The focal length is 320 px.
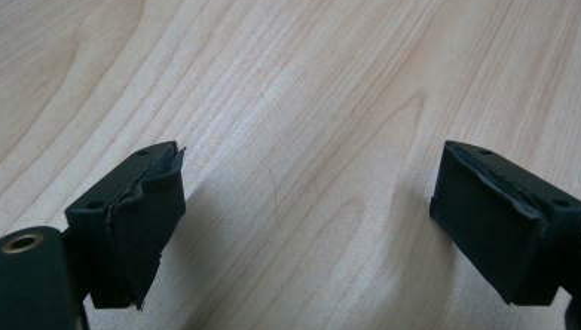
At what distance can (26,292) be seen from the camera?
49 millimetres

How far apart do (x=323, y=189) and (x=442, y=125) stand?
5.0 cm

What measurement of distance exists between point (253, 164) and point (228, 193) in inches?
0.51

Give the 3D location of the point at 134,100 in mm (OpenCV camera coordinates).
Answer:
(-58, -24, 118)

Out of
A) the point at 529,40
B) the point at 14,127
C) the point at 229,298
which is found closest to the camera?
the point at 229,298

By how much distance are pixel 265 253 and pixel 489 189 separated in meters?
0.061

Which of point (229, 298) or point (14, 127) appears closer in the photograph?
point (229, 298)

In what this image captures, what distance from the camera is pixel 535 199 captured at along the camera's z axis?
6.3 centimetres

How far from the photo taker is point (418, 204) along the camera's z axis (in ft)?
0.339

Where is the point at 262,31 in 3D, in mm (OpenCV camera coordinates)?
(-12, -54, 133)

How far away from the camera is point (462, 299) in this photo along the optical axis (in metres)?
0.091

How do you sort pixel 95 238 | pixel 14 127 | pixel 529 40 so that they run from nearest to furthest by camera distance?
pixel 95 238 < pixel 14 127 < pixel 529 40

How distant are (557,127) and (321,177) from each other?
88 millimetres

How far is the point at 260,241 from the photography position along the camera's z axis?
0.098 meters

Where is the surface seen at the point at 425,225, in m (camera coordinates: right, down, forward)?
(0.042, 0.019, 0.100)

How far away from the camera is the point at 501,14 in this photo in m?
0.139

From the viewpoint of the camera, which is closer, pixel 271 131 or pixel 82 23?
pixel 271 131

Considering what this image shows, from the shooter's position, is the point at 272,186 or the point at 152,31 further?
the point at 152,31

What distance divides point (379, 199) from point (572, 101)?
0.086m

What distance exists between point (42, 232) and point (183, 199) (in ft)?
0.133

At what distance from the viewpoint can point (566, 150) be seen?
11.2 cm

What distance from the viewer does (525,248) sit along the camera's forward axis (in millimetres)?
64

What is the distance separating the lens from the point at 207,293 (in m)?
0.091
